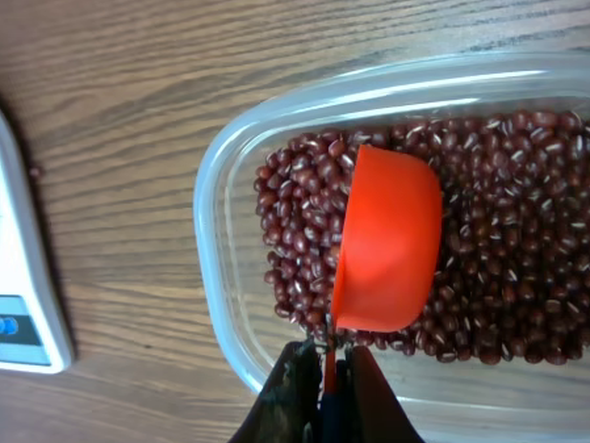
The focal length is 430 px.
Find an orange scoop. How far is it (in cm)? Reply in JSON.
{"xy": [392, 220], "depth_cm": 12.5}
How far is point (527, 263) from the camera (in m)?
0.155
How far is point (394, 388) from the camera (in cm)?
22.0
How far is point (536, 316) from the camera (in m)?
0.153
